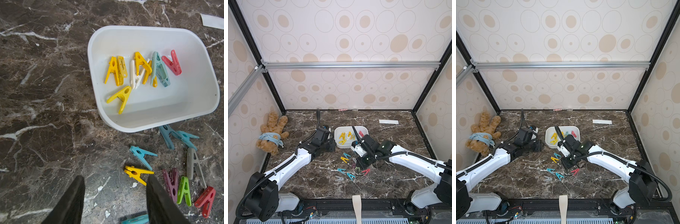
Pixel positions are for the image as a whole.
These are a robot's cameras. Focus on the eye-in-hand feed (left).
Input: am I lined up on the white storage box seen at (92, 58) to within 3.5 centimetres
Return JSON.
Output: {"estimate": false}
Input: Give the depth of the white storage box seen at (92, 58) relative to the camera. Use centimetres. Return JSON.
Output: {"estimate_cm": 19.3}
